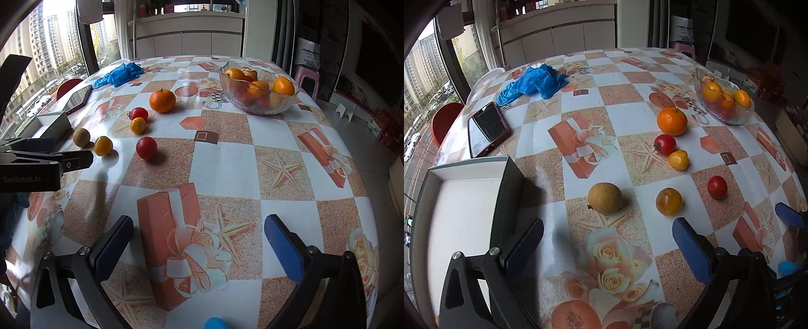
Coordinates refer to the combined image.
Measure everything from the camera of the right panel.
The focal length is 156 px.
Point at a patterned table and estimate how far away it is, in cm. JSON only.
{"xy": [631, 106], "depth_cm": 21.1}
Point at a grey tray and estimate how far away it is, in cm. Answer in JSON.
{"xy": [504, 182], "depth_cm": 11.3}
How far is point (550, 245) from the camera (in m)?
0.116
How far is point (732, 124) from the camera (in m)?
0.189
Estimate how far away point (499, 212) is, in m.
0.101
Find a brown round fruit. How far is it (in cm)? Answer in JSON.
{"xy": [604, 202], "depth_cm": 11.4}
